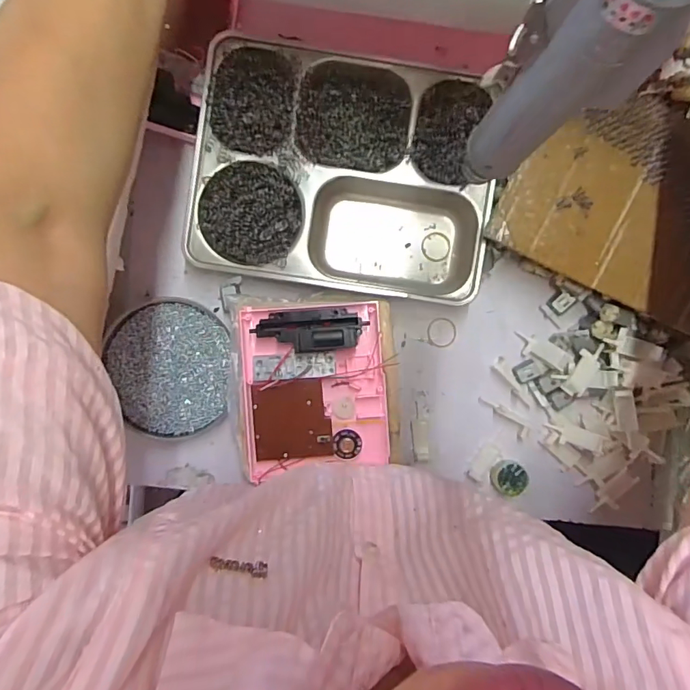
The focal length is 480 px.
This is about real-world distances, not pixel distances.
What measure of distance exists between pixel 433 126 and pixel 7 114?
34.6 cm

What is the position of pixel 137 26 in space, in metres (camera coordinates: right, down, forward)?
(-0.119, -0.182, 0.273)

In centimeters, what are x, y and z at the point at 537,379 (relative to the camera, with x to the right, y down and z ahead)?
(19.6, 3.5, 48.4)

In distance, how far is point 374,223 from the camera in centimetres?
48.4

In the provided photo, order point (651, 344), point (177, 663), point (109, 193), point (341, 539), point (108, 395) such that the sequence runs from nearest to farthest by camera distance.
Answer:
point (177, 663) < point (108, 395) < point (109, 193) < point (341, 539) < point (651, 344)

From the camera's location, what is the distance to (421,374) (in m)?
0.492

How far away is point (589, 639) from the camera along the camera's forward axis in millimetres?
208

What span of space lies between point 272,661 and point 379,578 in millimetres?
111

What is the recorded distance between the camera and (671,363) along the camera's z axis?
46.7 centimetres

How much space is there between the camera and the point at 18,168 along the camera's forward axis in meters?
0.227

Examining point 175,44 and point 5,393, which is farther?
point 175,44

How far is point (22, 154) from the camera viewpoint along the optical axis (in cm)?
22.6

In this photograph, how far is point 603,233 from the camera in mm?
432

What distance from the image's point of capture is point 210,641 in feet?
0.588

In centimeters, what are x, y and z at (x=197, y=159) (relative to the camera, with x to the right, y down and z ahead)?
(-13.8, -17.4, 44.8)

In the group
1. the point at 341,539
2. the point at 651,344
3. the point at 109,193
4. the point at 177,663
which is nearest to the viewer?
the point at 177,663

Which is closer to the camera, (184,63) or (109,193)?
(109,193)

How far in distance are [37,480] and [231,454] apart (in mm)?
324

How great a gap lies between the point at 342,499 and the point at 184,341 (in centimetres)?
24.3

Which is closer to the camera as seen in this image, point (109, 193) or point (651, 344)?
point (109, 193)

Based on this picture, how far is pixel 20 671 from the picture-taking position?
14.2cm

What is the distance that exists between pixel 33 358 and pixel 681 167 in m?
0.507
